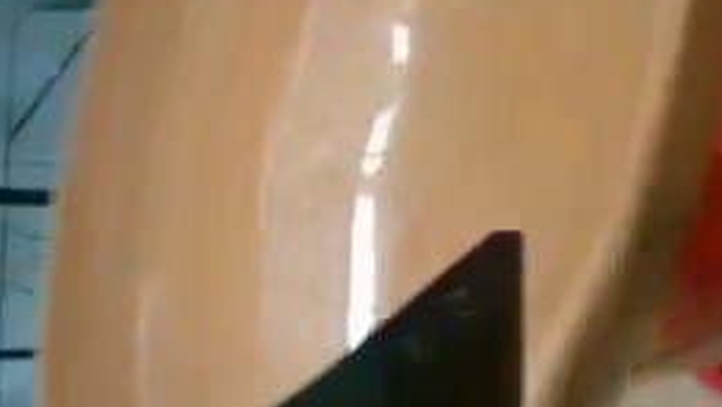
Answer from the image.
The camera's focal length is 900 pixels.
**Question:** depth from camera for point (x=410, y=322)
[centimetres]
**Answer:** About 7.9 centimetres

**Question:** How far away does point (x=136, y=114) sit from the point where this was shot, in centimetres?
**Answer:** About 28.0 centimetres

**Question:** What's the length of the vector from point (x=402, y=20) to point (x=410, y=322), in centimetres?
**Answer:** About 16.8 centimetres

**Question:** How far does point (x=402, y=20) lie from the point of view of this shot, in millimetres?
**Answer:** About 236 millimetres

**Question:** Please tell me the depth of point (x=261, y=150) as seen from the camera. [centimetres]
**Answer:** About 26.6 centimetres

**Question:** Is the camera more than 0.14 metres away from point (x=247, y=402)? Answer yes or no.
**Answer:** Yes

